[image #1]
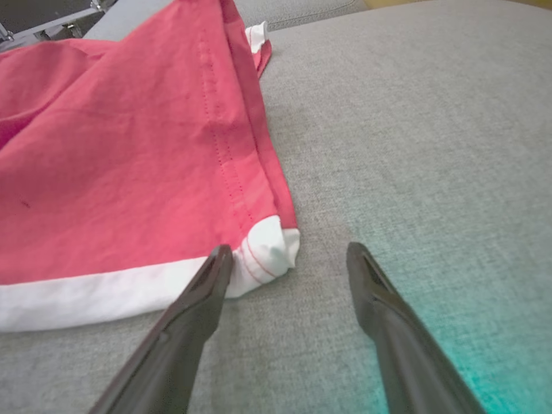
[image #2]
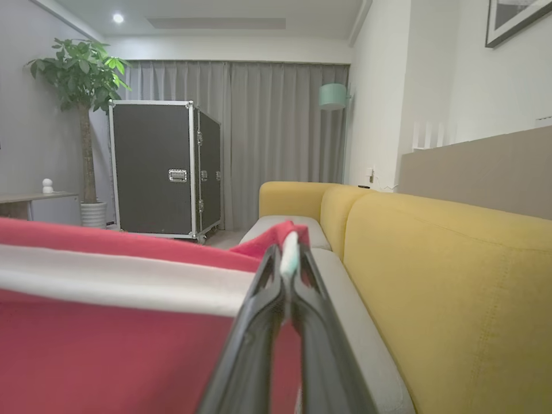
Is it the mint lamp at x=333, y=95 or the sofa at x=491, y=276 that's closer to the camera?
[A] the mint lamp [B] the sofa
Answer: [B]
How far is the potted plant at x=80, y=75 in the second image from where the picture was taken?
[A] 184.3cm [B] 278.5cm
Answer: [B]
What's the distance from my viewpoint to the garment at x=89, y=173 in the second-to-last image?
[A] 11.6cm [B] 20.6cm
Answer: [A]
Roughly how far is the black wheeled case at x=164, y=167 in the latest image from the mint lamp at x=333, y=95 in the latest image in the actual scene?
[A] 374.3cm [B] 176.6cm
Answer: [B]
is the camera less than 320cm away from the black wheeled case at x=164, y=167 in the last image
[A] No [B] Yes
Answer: [B]
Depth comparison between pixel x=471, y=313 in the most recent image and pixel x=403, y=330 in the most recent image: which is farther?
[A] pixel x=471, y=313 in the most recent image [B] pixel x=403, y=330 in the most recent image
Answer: [B]
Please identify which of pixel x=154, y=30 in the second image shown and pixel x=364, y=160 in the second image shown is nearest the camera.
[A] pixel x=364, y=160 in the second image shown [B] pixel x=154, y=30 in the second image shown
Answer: [A]
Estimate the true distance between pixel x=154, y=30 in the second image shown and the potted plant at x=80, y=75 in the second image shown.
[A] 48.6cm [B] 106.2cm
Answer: [B]
